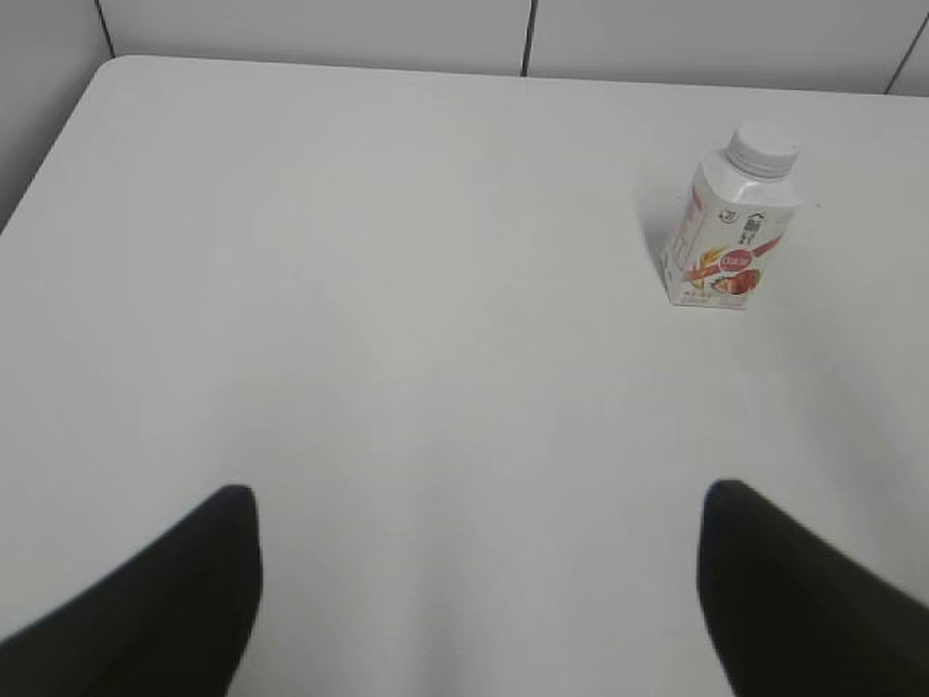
Q1. On which side, left or right, of the fingers is the cap at (762, 145)?
A1. right

Q2. Up or down in my own frame, to aim at the cap at (762, 145)?
A2. up

Q3. Along the gripper's pointing direction, would the cap at (762, 145) lie beyond a 20 cm advance? (yes/no)
A3. Yes

